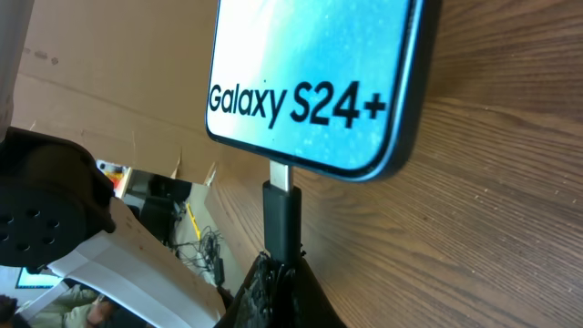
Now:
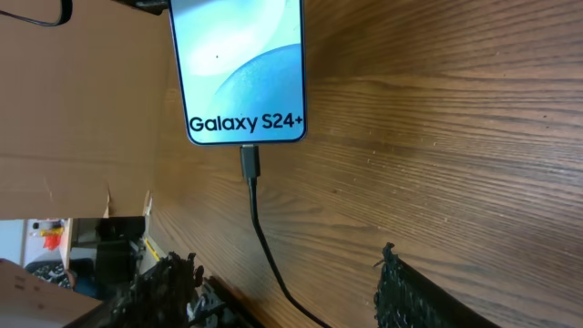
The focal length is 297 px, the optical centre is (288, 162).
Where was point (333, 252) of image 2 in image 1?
[408, 281]
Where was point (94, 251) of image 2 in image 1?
[142, 201]
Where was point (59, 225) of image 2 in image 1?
[120, 171]
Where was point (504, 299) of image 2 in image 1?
out of view
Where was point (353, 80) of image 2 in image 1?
[478, 107]
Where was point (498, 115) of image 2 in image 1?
out of view
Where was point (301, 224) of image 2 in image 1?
[375, 241]
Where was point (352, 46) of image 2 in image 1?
[484, 70]
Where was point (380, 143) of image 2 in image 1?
[496, 182]
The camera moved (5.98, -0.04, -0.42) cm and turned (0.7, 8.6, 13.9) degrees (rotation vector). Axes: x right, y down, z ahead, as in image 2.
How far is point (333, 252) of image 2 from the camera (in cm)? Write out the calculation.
Same point in image 1: (408, 281)
Lens distortion: small
Corrected for the turn = (408, 281) rotated by (-0.7, -8.6, -13.9) degrees = (383, 253)
Shift in x = 383 - 333 = 50 px
Pixels from centre = 383 - 288 = 95 px
Depth = (focal length * move right - pixels from centre * move ahead) / shift = (297 * 5.98 - 95 * (-0.42)) / 50 = (1776.06 - (-39.9)) / 50 = 1815.96 / 50 = 36.3 cm
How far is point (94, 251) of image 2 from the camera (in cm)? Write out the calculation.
Same point in image 1: (142, 201)
Lens distortion: small
Corrected for the turn = (142, 201) rotated by (-0.7, -8.6, -13.9) degrees = (98, 251)
Shift in x = 98 - 94 = 4 px, too small to triangulate
Estimated depth ≈ 293.1 cm
